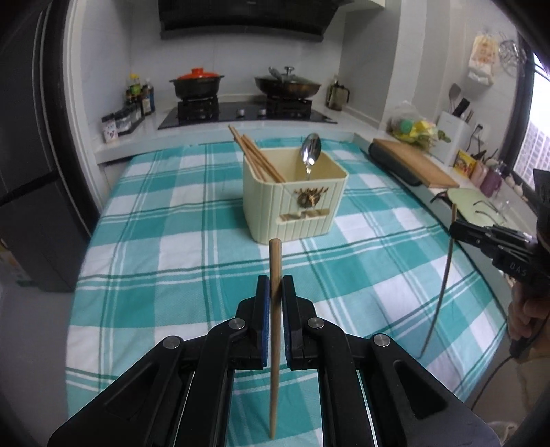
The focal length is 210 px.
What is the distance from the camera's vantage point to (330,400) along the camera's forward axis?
4.5 cm

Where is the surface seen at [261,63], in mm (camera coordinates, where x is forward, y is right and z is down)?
(926, -69, -915)

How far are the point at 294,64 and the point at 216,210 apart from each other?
3.589 ft

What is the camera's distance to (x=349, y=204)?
1.545 feet

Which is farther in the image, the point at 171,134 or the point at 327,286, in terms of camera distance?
the point at 171,134

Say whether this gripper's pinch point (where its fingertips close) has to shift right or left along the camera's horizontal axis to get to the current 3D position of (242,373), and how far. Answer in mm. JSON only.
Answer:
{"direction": "left", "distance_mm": 36}

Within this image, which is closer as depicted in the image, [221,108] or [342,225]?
[342,225]

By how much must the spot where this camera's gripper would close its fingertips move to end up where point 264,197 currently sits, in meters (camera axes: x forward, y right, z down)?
(0.167, -0.013, -0.077)

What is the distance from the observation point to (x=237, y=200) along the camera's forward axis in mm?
448

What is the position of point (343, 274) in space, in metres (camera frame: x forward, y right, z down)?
(0.328, 0.114, 0.077)

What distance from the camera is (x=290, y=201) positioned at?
0.31 meters

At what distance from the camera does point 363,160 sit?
0.69 meters

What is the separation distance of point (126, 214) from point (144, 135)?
384 millimetres

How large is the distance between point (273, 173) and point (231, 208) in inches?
4.57

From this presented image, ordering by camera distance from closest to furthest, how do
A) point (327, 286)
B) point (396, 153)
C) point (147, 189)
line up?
1. point (327, 286)
2. point (147, 189)
3. point (396, 153)

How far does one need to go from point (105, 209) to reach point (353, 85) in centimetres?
128.5

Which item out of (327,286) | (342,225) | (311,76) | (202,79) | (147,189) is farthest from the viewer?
(311,76)

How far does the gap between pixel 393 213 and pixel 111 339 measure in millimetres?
617

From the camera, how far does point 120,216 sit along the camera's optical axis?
1.244 ft

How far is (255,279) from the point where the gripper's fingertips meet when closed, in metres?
0.19

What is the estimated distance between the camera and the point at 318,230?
0.38 m

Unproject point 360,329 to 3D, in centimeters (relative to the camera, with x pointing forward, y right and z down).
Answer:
(25.7, 12.2, 14.4)

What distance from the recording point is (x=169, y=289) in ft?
0.91

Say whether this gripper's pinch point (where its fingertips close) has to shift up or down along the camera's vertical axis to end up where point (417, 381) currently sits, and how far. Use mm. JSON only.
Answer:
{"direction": "down", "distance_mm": 17}

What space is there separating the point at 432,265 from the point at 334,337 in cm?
42.1

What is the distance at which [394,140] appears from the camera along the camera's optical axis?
79.5 centimetres

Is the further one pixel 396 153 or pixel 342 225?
pixel 396 153
